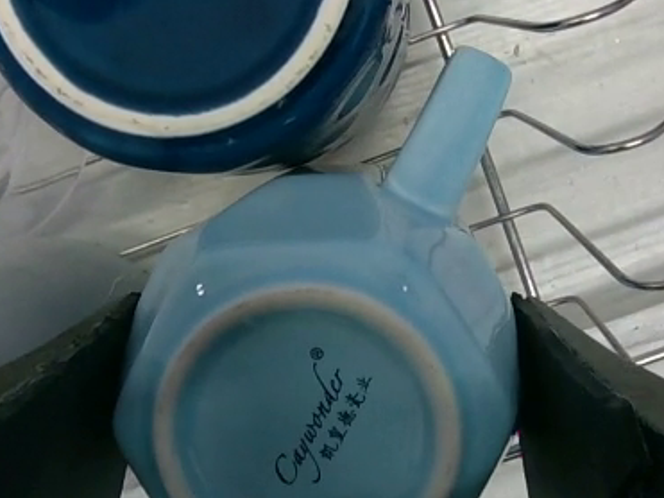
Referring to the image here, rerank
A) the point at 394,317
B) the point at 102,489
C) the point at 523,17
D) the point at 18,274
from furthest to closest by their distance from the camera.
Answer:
the point at 523,17 → the point at 18,274 → the point at 102,489 → the point at 394,317

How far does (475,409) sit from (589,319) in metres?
0.14

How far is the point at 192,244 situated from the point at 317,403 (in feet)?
0.11

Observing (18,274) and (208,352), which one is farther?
(18,274)

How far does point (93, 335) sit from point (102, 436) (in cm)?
1.8

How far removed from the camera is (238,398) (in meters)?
0.11

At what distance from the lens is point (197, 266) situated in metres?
0.11

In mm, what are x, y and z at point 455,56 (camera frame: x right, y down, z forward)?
(27, -42, 150)

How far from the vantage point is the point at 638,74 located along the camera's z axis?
22.6 cm

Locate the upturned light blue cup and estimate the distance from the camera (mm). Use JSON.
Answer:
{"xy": [319, 418], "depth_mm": 110}

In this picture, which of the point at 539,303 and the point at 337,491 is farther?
the point at 539,303

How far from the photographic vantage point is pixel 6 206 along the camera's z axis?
0.25 m

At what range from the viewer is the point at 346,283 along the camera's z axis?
0.10 metres

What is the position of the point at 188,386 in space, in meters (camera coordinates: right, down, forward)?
(-0.022, 0.021, 0.110)

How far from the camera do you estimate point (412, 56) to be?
230 mm

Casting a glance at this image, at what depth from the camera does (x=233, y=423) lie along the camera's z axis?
111 mm

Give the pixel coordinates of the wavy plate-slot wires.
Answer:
(643, 135)

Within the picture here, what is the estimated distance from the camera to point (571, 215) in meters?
0.23

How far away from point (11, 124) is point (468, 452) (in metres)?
0.14
